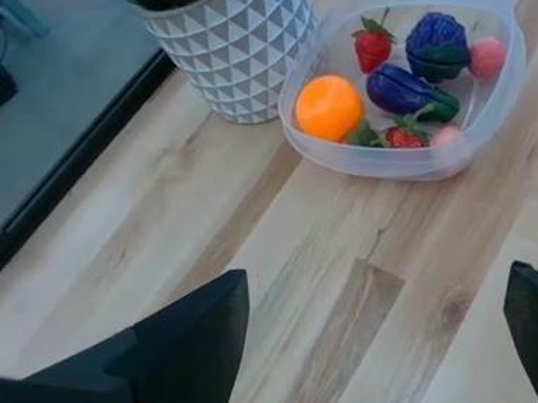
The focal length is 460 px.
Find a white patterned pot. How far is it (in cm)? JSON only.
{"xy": [231, 38], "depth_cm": 34.6}
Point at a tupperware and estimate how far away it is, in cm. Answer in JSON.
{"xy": [478, 6], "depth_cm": 34.7}
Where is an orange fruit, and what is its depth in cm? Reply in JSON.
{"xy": [328, 103], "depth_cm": 33.8}
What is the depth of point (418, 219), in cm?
32.4
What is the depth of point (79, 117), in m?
2.128
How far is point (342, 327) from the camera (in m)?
0.302
